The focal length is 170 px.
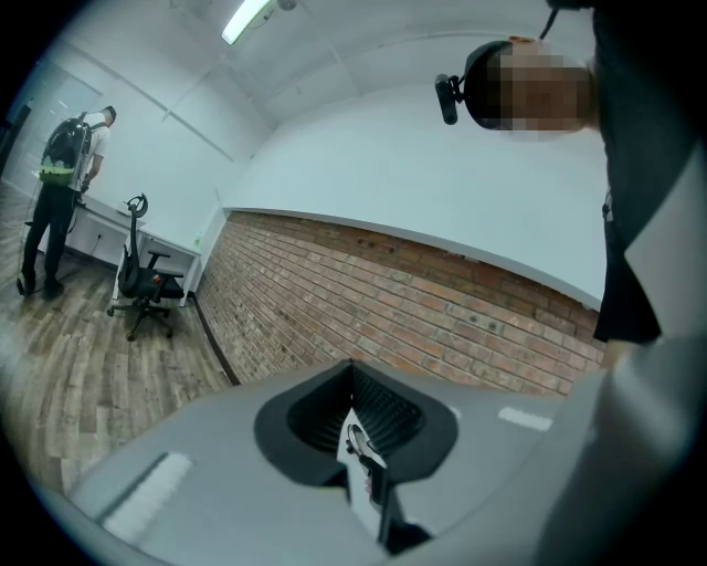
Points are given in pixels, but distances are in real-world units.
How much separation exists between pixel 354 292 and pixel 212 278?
1.899 metres

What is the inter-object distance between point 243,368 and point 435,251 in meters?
1.458

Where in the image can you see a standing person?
(65, 199)

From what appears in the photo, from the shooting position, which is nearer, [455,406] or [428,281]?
[455,406]

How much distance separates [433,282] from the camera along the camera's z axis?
2.196 ft

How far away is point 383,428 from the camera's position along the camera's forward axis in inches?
2.89

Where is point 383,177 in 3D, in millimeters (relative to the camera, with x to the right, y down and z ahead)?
(161, -535, 758)

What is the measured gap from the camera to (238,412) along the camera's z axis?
0.047 m

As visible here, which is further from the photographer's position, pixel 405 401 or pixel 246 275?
pixel 246 275

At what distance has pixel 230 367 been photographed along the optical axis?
3.626ft

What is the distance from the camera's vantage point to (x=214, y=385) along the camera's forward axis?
0.923 metres

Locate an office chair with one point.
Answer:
[138, 282]

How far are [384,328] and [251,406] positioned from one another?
2.282 feet

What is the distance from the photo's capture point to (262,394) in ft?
0.204

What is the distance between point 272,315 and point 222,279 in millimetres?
1023

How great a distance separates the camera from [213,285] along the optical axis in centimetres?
159.9

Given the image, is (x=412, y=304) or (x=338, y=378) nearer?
(x=338, y=378)

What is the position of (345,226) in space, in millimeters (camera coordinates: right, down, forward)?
(-40, -336, 957)

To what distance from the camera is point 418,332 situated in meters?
0.643
